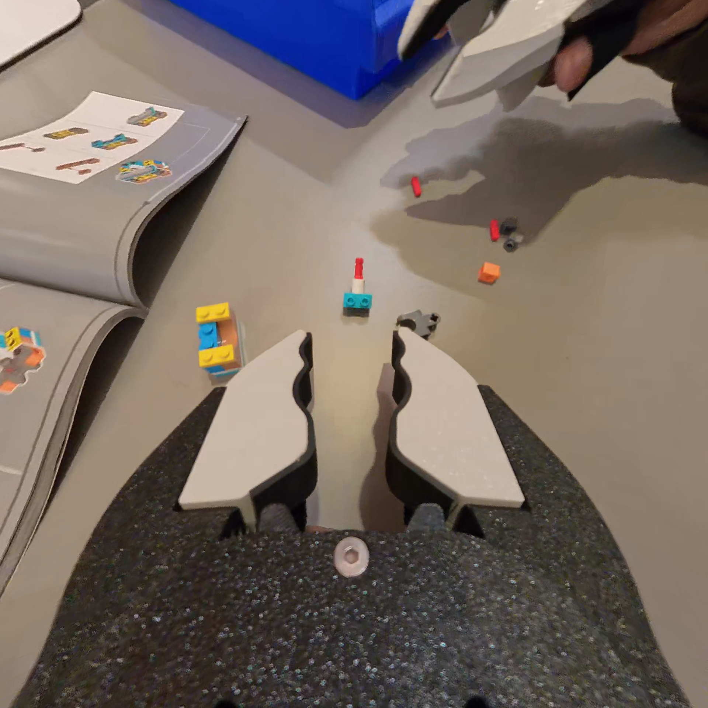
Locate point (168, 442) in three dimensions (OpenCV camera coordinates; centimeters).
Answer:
(-4.6, 2.2, 7.5)

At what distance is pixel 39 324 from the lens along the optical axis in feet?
0.459

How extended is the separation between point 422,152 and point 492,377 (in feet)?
0.589

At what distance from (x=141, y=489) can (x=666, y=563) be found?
22.0cm

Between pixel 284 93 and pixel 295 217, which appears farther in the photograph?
pixel 284 93

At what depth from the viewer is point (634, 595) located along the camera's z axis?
0.049 m

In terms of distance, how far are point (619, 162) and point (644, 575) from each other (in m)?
0.282

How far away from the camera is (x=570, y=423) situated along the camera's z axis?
162mm

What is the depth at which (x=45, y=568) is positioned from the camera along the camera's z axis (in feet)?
0.419

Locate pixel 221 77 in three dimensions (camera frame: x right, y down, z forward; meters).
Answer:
(-0.109, -0.228, 0.245)

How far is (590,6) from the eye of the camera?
0.122 meters

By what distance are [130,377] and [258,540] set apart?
0.149m

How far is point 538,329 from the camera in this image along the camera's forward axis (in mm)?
181

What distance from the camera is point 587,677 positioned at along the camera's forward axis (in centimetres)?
3.8

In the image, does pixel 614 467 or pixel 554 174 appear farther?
pixel 554 174

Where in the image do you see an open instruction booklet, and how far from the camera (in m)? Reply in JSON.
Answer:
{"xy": [96, 160], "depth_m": 0.182}

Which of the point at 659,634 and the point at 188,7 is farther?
the point at 188,7

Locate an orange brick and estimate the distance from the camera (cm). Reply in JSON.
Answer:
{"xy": [489, 273], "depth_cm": 18.3}

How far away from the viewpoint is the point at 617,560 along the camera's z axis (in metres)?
0.053
